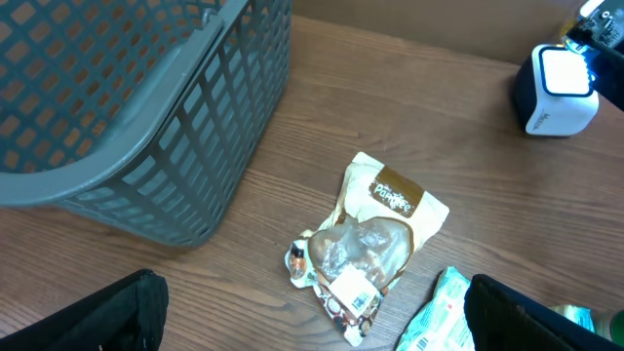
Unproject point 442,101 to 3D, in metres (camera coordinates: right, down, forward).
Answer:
(0.225, -0.130, 0.552)

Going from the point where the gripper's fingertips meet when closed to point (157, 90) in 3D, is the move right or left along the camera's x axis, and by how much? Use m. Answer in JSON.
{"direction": "left", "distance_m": 0.110}

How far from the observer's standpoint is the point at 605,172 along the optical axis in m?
0.481

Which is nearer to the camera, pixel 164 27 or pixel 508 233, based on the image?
pixel 508 233

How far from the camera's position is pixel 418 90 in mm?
565

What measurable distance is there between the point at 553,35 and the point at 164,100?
24.82 inches

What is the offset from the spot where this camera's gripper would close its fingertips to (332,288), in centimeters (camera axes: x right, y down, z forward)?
(2.4, 9.9, 28.1)

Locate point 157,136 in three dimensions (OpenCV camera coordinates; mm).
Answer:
(-110, -28, 222)

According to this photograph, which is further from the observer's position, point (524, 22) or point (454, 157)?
point (524, 22)

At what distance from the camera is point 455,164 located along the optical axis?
0.492 meters

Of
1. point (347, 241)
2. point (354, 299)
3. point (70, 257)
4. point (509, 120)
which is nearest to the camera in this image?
point (354, 299)

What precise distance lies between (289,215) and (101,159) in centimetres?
28.3

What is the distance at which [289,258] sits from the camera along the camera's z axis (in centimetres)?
38.5

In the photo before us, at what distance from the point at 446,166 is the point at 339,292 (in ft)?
0.852

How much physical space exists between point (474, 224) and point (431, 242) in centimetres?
6.9

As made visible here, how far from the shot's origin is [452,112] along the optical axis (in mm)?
540

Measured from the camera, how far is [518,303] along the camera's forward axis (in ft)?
0.242

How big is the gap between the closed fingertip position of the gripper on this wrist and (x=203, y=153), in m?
0.238

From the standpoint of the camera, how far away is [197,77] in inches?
9.92

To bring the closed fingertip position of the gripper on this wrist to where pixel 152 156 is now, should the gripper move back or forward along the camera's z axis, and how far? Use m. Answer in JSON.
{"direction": "forward", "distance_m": 0.136}

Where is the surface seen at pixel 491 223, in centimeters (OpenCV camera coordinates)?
(25.3, 6.7, 44.5)

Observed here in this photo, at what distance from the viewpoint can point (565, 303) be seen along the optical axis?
39.5cm

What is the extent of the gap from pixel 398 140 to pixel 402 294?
0.238m

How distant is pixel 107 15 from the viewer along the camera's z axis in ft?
1.463

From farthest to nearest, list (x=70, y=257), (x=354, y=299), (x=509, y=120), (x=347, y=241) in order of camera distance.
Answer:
(x=509, y=120), (x=70, y=257), (x=347, y=241), (x=354, y=299)

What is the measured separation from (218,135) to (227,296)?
0.214 m

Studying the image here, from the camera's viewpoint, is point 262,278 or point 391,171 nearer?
point 262,278
